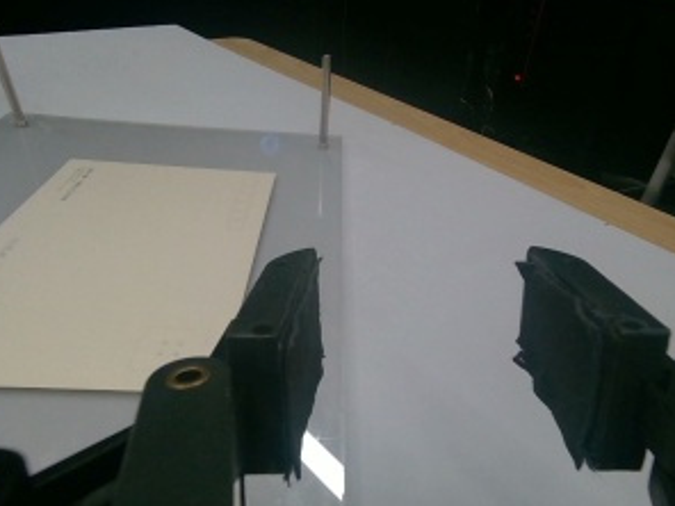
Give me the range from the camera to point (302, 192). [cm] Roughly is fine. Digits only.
33
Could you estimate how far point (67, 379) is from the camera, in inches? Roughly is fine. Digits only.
8
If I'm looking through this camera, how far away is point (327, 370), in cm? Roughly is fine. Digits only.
21
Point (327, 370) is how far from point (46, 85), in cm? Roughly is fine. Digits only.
39
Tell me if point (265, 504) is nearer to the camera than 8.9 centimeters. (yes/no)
no
